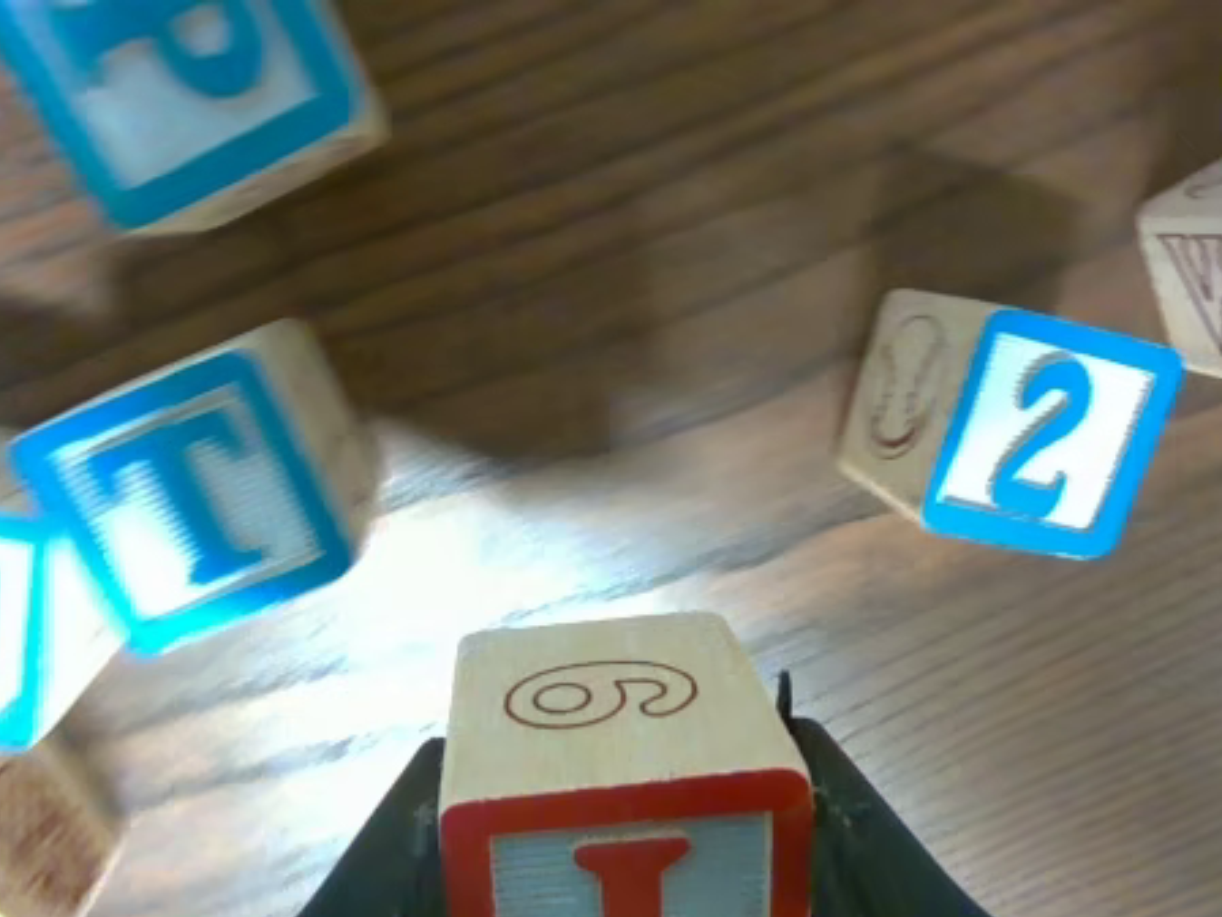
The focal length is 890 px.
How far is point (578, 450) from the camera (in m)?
0.14
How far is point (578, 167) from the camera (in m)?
0.12
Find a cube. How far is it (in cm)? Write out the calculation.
Position in the image: (624, 776)
Edge pixels: (442, 795), (809, 795)
Size in pixels = 809 - 442 = 367 px
Real size ≈ 3.0 cm
Depth = focal length * real size / size in pixels = 890 * 3.0 / 367 = 7.3 cm
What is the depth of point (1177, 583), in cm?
16.0
